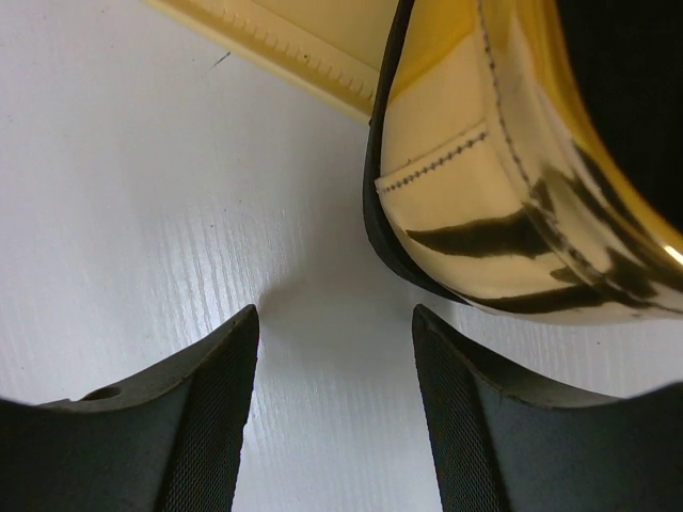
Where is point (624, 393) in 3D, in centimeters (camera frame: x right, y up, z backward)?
(10.6, -5.1, -15.4)

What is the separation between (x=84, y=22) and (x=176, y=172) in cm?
5.9

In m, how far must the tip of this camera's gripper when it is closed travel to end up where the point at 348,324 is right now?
0.008

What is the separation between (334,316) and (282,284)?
0.073 feet

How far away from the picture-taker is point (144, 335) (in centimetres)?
15.6

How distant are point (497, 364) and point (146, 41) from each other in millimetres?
150

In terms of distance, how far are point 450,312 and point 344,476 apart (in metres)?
0.076

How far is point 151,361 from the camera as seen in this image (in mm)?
157

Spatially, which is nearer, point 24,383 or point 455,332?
point 455,332

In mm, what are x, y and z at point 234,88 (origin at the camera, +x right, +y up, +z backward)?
(-36, 59, -144)

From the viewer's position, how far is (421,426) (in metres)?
0.157

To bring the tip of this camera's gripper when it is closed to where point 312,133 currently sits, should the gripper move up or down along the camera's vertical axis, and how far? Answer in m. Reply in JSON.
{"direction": "up", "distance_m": 0.064}

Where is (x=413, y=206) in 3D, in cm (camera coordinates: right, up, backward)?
(1.5, 1.0, -8.3)

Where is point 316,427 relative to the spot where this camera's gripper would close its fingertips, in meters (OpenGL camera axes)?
(-0.007, -0.044, -0.010)

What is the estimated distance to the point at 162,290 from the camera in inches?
6.04

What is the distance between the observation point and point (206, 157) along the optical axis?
5.78 inches

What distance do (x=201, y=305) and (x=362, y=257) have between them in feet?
0.203

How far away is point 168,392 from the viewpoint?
0.076 metres

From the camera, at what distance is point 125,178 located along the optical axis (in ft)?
0.487

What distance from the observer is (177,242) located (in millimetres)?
151

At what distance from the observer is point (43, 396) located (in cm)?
16.0

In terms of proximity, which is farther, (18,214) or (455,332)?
(18,214)

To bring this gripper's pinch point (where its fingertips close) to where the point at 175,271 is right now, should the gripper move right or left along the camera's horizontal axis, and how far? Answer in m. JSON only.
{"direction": "left", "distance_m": 0.058}
